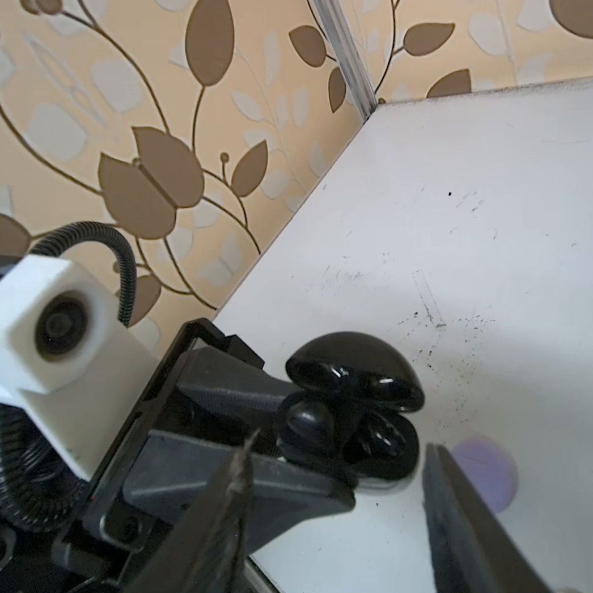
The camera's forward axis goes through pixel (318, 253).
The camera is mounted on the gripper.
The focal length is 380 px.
Could you work out the 3D offset from the gripper's fingertips to the black earbud? Three numbers please, in centimetres, along the camera axes: x right, y down, z forward. Answer: (-0.8, 0.2, 3.0)
